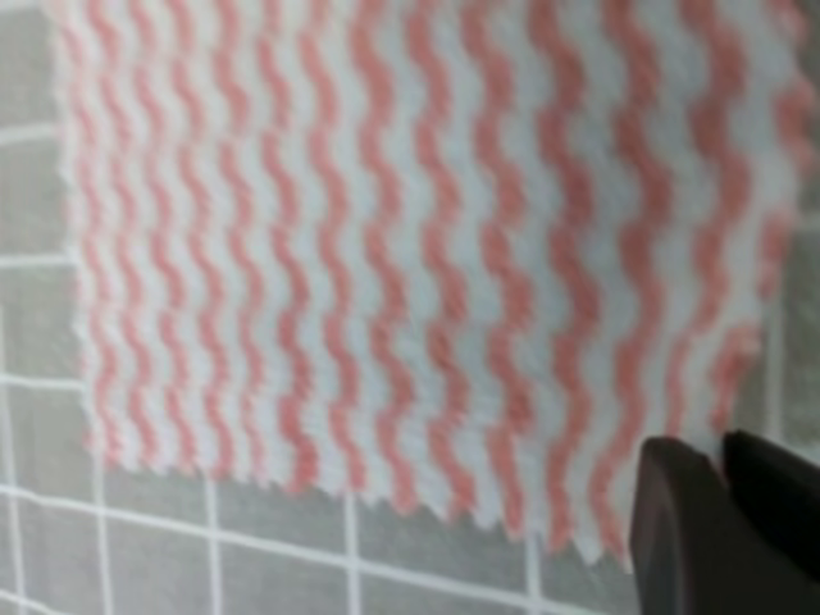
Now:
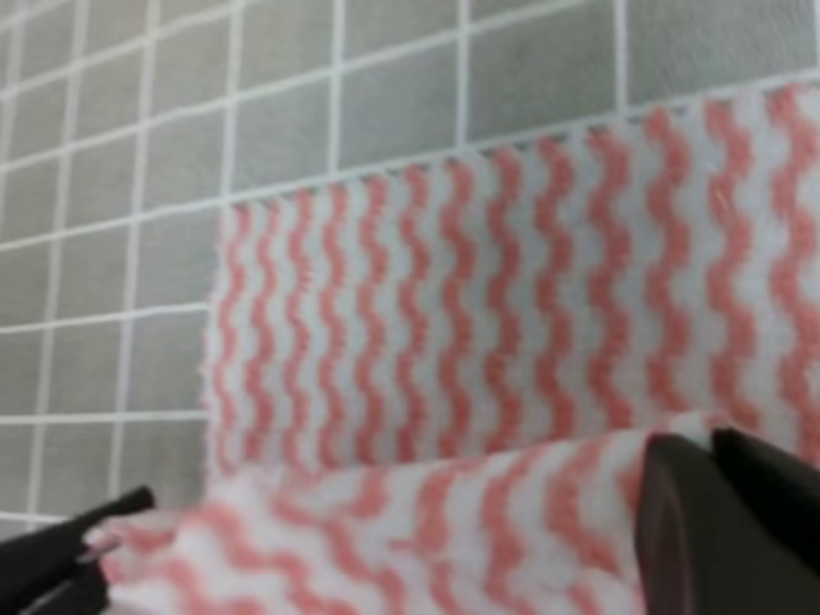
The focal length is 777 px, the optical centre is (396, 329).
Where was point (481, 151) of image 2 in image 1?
out of view
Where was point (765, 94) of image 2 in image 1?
out of view
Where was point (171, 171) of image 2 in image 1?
out of view
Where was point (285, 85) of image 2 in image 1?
out of view
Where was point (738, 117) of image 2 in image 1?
out of view
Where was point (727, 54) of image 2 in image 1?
out of view
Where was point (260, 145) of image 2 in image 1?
out of view
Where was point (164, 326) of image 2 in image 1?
out of view
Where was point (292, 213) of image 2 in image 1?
out of view
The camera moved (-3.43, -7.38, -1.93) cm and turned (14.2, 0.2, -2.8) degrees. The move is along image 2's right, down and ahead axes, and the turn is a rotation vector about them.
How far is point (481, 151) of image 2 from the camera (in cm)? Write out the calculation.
Match in image 1: out of view, so can't triangulate
Estimated depth ~ 22.9 cm
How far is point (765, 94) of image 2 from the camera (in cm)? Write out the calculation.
Match in image 1: out of view, so can't triangulate
Estimated depth ~ 19.0 cm
